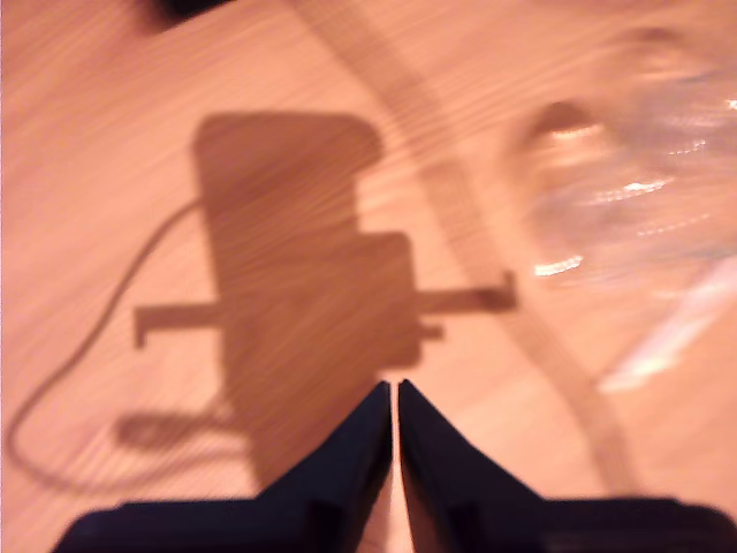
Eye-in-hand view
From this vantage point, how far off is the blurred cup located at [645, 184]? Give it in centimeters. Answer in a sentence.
The blurred cup located at [645, 184] lies at roughly 28.7 centimeters from the camera.

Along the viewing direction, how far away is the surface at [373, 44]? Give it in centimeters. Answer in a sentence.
Relative to the camera, the surface at [373, 44] sits at a depth of 28.9 centimeters.

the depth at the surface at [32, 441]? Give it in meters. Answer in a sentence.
The surface at [32, 441] has a depth from the camera of 0.249 meters.

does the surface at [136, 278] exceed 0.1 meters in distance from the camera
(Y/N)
Y.

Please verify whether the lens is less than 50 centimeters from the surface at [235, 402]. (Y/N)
Y.

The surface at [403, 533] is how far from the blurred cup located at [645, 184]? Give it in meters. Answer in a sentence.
Measured in 3D, the distance from the blurred cup located at [645, 184] to the surface at [403, 533] is 0.224 meters.

